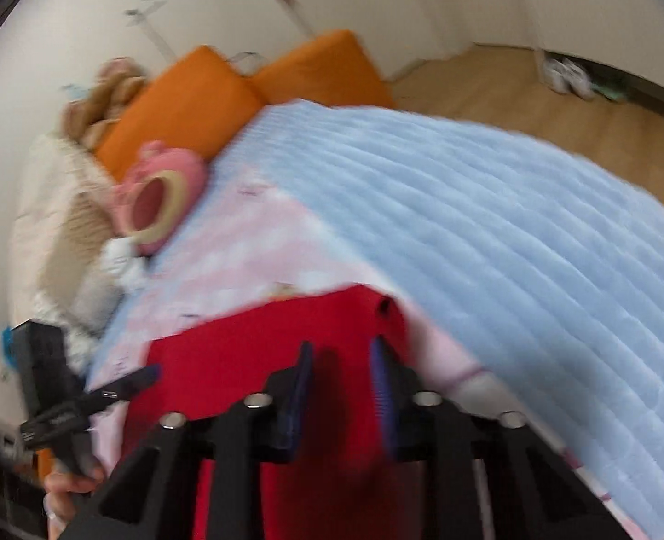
Question: I need to know: is the light blue quilted cover at (x=506, y=253) nearer the camera than the pink plush toy at (x=162, y=194) is?
Answer: yes

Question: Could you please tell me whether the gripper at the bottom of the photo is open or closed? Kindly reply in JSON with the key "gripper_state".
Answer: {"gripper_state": "open"}

Question: Can you measure the point at (x=525, y=402) to the point at (x=287, y=327)? In metres, please.
Answer: 0.140

Question: Need depth of the point at (x=452, y=447) from the camera. In metres, please.
Answer: 0.054

Question: How far is the light blue quilted cover at (x=506, y=253) located from the pink plush toy at (x=162, y=194)? In metres, please.
Answer: 0.801

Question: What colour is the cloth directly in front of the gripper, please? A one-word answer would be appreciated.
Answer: Red

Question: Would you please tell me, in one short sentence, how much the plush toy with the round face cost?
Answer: I'm sorry, but the photo can't show what the plush toy cost.

